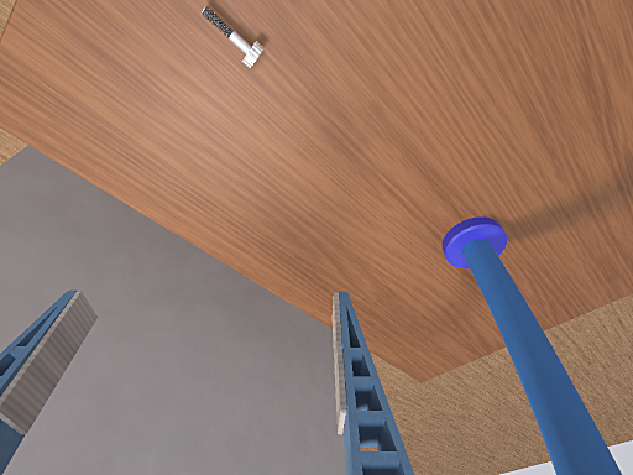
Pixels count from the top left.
Relative to the camera, the point at x=408, y=408 sits at a depth of 2503 millimeters.
Judging by eye, the bolt seen at x=235, y=37 is 322 millimeters from the camera.
Between the point at x=464, y=309 and the point at x=189, y=118, the one that lies farther from the camera is the point at x=464, y=309.
The estimated depth of the point at x=385, y=119 from the camera is 395 millimeters.
